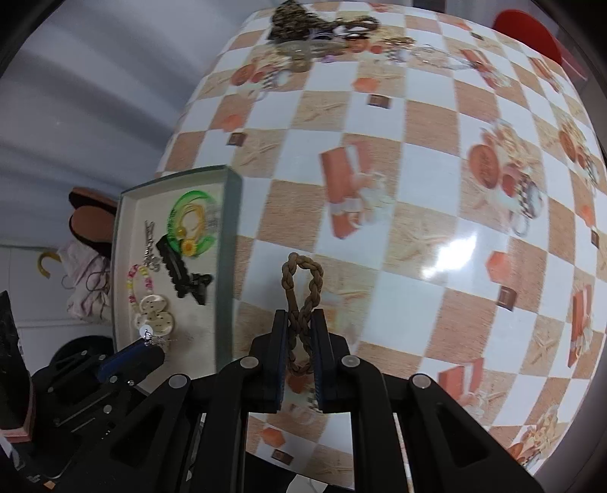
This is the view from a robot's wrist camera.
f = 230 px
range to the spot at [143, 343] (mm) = 147
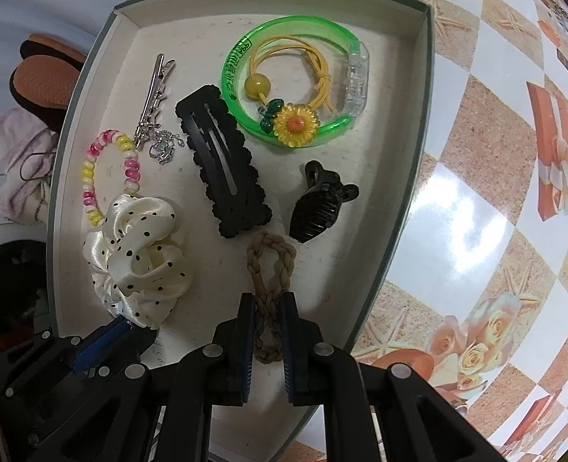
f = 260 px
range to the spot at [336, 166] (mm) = 118
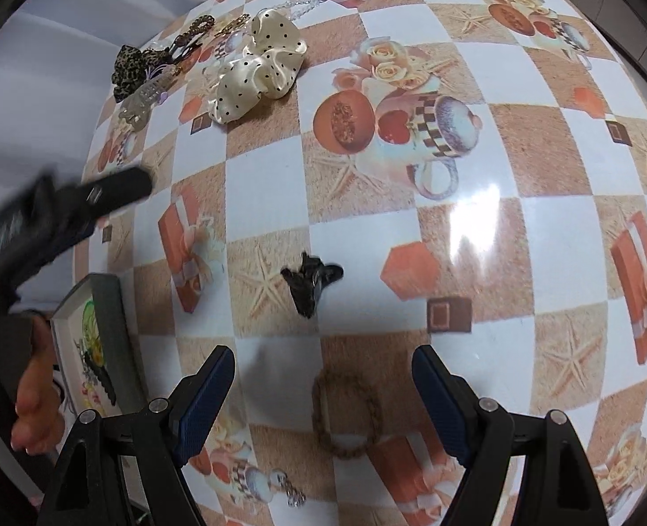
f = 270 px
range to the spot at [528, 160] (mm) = 122
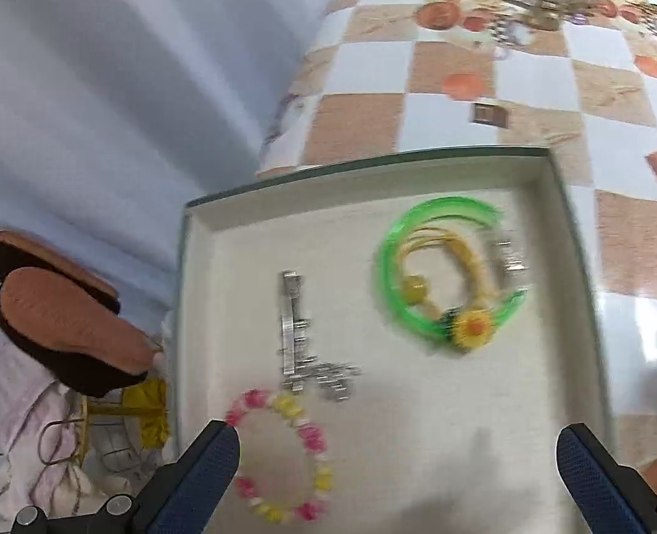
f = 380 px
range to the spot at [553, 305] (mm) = 171
